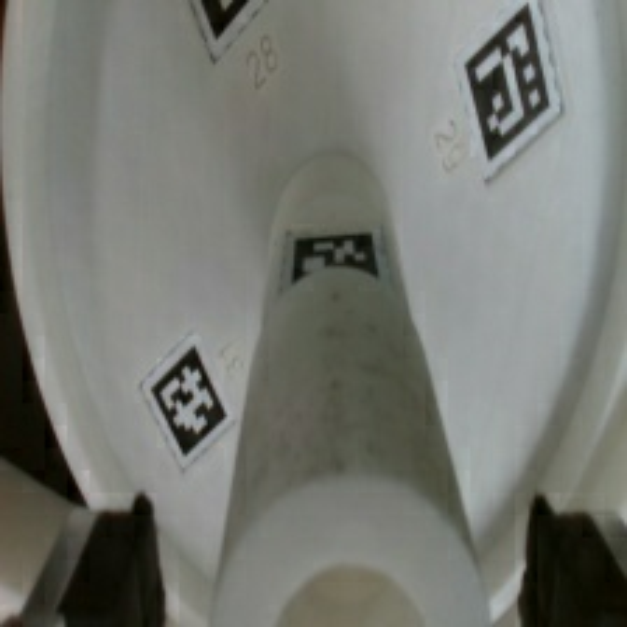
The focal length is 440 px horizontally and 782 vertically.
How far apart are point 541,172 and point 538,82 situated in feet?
0.053

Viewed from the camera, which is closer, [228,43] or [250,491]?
[250,491]

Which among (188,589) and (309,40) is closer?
(309,40)

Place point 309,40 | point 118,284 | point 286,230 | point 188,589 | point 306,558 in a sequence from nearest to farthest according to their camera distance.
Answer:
point 306,558 → point 286,230 → point 309,40 → point 118,284 → point 188,589

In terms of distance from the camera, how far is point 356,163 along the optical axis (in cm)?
14.2

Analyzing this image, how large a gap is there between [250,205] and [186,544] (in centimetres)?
8.7

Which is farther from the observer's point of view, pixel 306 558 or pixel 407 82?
pixel 407 82

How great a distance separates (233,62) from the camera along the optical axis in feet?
0.446

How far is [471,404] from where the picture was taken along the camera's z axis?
0.163 metres

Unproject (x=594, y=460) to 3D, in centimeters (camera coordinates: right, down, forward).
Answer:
(9.8, 3.0, 15.7)

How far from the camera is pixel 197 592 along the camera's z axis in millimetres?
181

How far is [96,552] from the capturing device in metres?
0.074

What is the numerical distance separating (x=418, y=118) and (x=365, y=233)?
5.0 cm

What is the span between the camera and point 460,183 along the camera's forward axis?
0.471ft

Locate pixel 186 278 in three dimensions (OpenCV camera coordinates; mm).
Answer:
(-46, -6, 154)

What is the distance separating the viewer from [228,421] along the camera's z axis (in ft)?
0.550

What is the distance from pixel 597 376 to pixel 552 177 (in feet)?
0.150

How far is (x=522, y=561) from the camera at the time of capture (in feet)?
0.547

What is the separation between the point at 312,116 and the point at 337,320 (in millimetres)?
69

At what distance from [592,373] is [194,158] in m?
0.144

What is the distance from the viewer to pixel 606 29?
0.429 ft

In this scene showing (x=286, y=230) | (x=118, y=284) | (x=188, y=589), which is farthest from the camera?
(x=188, y=589)

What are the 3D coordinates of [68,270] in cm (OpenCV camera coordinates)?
(-8.5, -0.7, 15.1)
